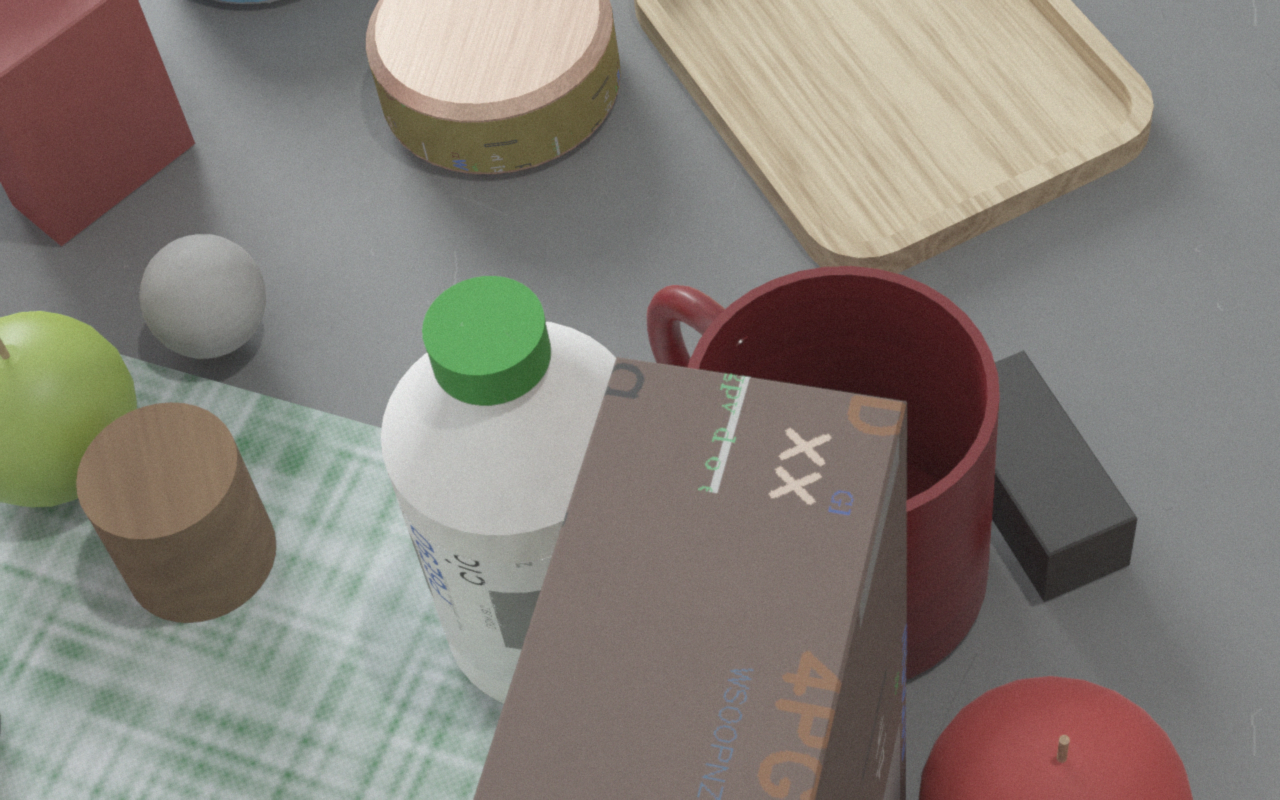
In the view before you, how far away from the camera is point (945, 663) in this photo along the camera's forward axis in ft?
2.044

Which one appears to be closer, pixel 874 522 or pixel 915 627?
pixel 874 522

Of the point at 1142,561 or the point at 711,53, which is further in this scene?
the point at 711,53

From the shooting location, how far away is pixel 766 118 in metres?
0.744

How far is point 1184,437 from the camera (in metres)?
0.658

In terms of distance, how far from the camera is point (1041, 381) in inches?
25.28

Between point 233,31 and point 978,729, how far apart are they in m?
0.407

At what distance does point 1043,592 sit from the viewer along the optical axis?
0.627 meters

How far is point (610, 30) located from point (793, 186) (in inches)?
3.33

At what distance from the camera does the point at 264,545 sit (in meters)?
0.652

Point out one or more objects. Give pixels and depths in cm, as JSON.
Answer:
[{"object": "block", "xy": [1053, 489], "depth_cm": 62.1}, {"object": "ball", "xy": [202, 296], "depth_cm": 67.9}]

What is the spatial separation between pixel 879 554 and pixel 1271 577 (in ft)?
0.789

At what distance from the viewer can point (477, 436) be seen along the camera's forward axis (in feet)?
1.758

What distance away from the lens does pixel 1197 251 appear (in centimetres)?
69.8

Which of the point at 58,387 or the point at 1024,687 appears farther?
the point at 58,387

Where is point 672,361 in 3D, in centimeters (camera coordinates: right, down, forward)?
(1.0, -1.1, 63.8)

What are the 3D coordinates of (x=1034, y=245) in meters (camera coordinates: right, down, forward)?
(0.128, -0.050, 0.706)

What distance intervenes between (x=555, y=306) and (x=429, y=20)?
4.44 inches
